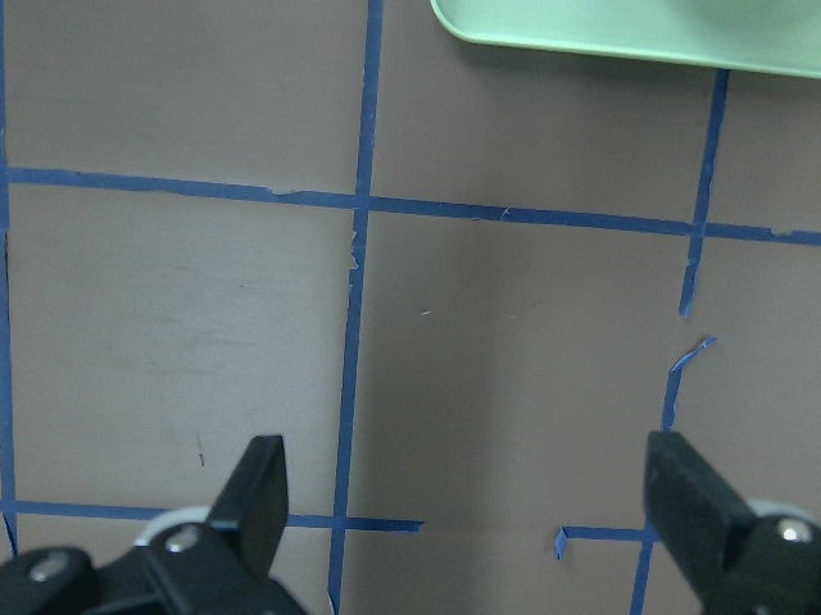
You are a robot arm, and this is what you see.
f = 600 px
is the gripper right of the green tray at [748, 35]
No
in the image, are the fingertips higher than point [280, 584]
Yes
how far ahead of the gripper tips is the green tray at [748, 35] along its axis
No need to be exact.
29 cm
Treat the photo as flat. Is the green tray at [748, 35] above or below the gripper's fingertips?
Above
